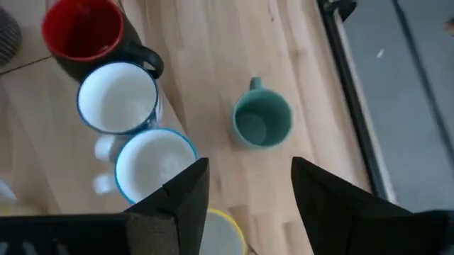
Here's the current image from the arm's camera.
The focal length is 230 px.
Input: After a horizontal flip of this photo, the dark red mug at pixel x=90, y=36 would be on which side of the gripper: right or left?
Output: Right.
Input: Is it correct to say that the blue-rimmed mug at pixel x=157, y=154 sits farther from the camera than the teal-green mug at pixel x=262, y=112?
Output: No.
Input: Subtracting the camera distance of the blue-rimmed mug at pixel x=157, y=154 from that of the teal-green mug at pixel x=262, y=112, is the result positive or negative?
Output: Positive.
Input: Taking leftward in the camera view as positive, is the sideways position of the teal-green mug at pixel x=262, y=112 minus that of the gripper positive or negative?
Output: Negative.
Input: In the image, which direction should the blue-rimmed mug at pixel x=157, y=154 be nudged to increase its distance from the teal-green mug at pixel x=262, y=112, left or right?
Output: Left.
